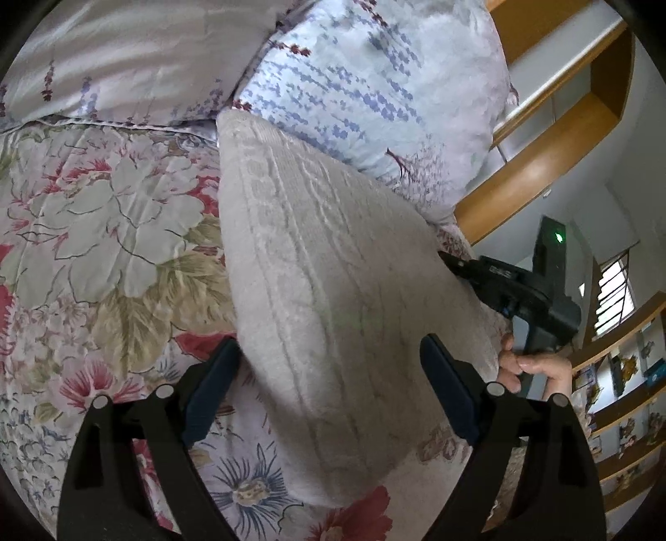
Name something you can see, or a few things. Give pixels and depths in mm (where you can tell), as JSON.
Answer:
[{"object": "wooden headboard", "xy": [533, 167], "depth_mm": 1104}, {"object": "floral bedspread", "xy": [104, 229]}, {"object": "cream cable-knit sweater", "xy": [325, 291]}]

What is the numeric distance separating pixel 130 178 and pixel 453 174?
14.11 inches

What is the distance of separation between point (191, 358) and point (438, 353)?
110mm

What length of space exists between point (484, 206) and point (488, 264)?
148.7 centimetres

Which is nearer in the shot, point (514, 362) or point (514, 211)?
point (514, 362)

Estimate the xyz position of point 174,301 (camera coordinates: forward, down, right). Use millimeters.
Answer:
(110, 15, -78)

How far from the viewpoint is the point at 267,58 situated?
0.522 ft

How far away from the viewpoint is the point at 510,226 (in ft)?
5.873

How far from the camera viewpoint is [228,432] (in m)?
0.090

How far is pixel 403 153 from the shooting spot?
251mm

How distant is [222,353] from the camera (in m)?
0.095

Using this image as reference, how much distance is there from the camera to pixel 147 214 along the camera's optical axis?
4.64 inches

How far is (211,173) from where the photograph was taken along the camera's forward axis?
0.572 ft

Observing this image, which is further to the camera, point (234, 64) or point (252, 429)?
point (234, 64)

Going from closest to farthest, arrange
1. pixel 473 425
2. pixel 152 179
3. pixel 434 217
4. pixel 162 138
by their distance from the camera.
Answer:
pixel 473 425, pixel 152 179, pixel 162 138, pixel 434 217

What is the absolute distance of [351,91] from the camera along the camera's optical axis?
0.615ft

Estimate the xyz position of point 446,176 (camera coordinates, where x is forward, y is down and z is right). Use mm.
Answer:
(301, -127, 154)

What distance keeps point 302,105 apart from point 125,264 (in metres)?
0.179
